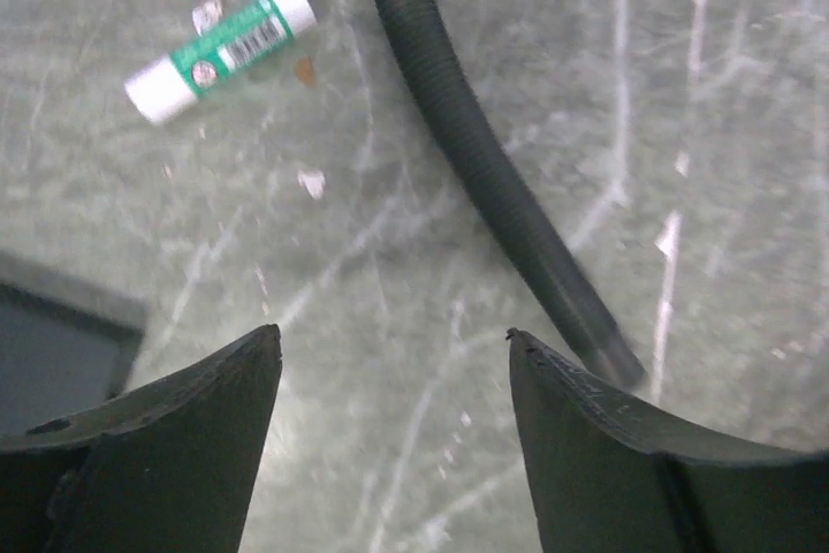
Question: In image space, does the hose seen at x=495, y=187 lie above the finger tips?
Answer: yep

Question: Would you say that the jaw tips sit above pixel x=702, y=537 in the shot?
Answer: yep

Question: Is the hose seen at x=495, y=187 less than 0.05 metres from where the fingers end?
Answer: nope

